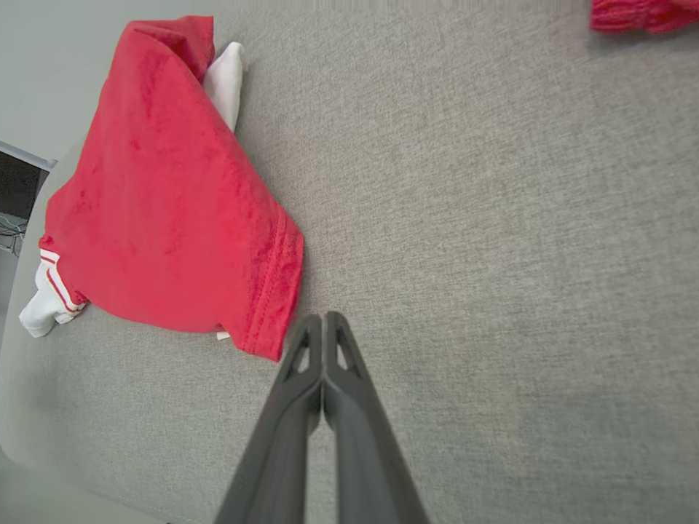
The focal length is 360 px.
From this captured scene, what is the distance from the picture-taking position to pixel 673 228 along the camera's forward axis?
11.5cm

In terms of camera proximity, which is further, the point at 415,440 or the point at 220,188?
the point at 220,188

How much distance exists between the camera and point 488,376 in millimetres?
131

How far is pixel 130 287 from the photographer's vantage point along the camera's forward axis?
0.814 feet

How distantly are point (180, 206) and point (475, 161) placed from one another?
164 millimetres

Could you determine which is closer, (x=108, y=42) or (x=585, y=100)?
(x=585, y=100)

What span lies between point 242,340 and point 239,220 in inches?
2.42

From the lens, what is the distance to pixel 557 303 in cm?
12.6

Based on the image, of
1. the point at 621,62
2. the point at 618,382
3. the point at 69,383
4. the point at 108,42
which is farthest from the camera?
the point at 108,42

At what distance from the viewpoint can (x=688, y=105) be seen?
0.400 ft

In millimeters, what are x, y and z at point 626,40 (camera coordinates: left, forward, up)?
(-98, 137, 79)

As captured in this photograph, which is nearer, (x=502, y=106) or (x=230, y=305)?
(x=502, y=106)

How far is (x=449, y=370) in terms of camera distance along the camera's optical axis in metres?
0.14

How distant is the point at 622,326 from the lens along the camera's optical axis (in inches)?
4.53

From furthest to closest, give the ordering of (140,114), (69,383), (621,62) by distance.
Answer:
(69,383)
(140,114)
(621,62)

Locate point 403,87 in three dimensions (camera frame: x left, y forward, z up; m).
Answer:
(-0.026, 0.185, 0.085)

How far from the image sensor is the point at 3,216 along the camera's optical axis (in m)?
1.60

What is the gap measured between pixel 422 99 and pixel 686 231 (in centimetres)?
11.4

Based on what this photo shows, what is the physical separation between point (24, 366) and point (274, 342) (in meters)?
0.44

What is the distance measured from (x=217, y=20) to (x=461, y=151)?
311 millimetres

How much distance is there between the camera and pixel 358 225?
0.17 m

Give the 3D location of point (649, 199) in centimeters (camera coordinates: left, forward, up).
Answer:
(-9.4, 12.0, 1.9)

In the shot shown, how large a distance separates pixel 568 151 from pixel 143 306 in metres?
0.25
